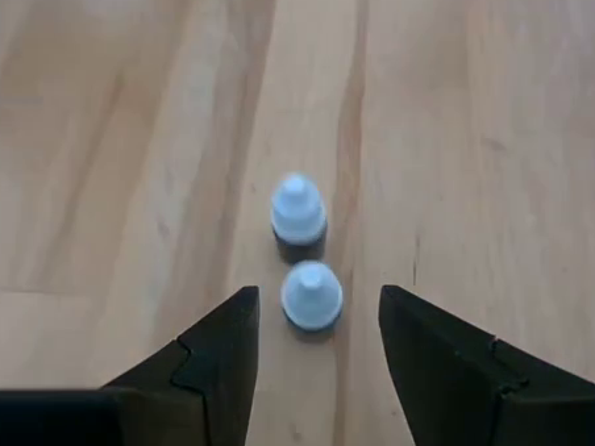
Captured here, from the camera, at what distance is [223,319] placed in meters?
0.084

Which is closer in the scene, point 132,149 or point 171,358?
point 171,358

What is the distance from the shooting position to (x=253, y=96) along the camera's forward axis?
0.645 ft

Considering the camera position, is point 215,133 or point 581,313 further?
point 215,133

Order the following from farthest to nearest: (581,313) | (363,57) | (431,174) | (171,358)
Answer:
(363,57), (431,174), (581,313), (171,358)

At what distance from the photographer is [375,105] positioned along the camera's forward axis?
190 mm

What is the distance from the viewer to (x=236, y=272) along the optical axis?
0.529 feet

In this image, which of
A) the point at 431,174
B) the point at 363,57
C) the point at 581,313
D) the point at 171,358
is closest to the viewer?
the point at 171,358

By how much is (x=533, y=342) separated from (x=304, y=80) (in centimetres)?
14.0

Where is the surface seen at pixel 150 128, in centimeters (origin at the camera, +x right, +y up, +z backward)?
(-6.7, 4.3, -19.2)

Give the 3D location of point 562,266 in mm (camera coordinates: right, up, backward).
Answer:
(94, -16, -156)

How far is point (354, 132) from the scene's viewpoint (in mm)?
185

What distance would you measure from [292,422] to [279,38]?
0.564 feet

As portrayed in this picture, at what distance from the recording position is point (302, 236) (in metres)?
0.137

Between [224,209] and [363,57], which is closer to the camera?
[224,209]

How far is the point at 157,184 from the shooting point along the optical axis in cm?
18.0

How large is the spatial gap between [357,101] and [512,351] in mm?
142

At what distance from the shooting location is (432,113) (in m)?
0.187

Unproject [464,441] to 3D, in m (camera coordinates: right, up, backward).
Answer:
(0.026, -0.035, -0.069)

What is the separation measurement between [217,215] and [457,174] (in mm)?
97

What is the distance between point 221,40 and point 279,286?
0.428 feet

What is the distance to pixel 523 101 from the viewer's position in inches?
7.37

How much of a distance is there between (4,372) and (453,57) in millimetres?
226
